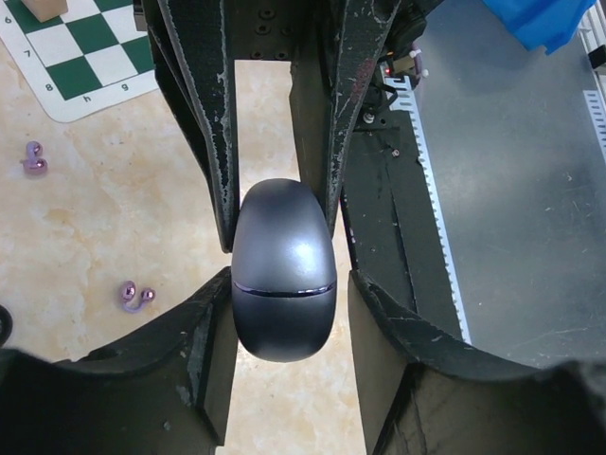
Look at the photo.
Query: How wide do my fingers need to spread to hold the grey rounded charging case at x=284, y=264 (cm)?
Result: 2.6 cm
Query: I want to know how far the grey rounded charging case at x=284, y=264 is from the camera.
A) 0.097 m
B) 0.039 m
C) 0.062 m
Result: A
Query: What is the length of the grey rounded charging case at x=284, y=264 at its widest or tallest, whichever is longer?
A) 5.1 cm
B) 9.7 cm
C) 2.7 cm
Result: A
